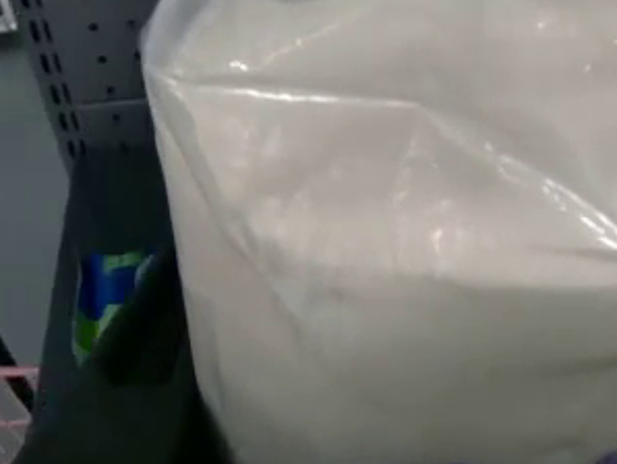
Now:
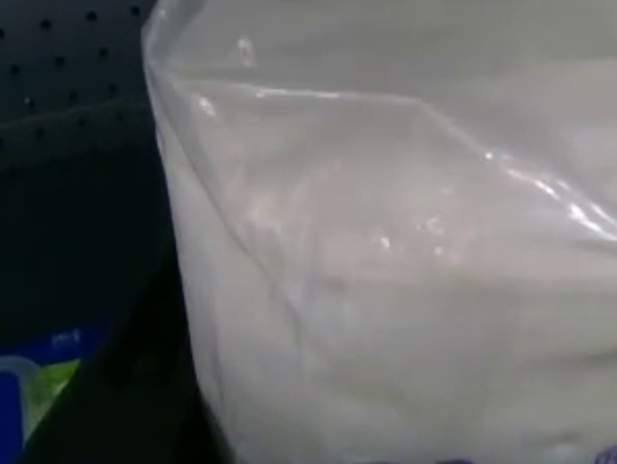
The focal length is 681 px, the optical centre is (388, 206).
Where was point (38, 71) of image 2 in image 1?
hidden
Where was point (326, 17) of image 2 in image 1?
moved
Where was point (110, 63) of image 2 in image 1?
hidden
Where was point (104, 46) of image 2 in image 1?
hidden
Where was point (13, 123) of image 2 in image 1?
hidden
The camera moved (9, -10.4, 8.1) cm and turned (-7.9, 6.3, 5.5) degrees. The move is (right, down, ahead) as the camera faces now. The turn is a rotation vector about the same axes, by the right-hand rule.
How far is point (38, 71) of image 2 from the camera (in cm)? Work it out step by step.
Same point in image 1: hidden, so can't triangulate
Depth by eye ≈ 41.3 cm
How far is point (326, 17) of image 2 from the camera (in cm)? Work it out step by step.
Same point in image 1: it moved, so can't triangulate
Depth by eye ≈ 7.8 cm
